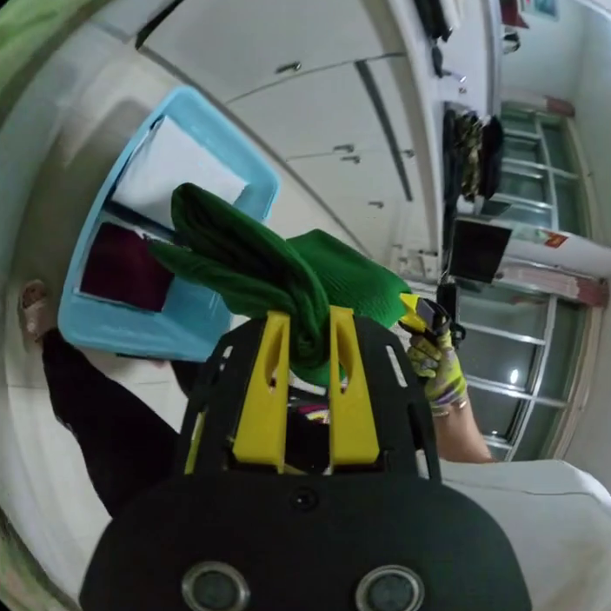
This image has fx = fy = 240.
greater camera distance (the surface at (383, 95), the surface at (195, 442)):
The surface at (383, 95).
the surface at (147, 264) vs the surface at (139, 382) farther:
The surface at (139, 382).
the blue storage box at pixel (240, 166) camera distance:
49 centimeters.
